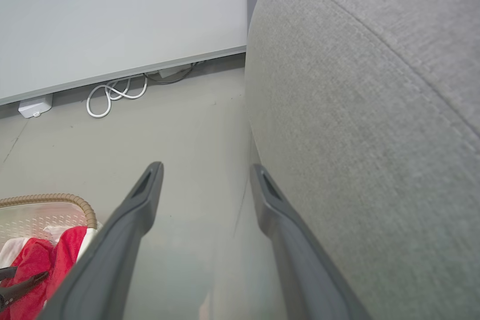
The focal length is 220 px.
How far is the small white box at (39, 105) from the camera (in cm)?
66.0
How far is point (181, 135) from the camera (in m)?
0.555
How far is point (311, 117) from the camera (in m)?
0.156
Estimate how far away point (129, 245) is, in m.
0.068
